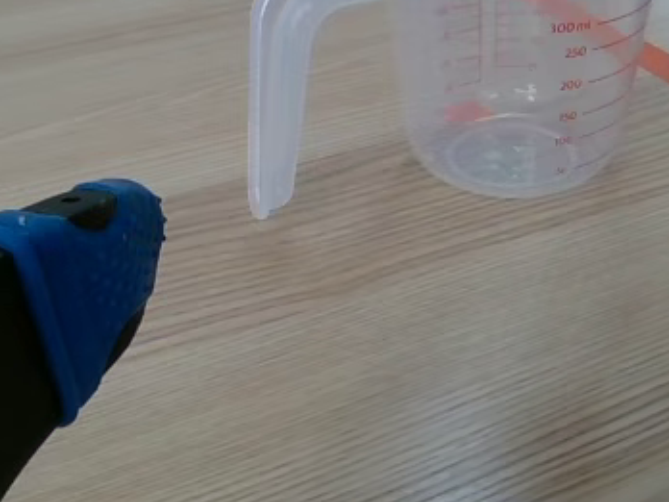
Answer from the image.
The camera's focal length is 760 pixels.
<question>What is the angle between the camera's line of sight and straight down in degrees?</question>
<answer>53</answer>
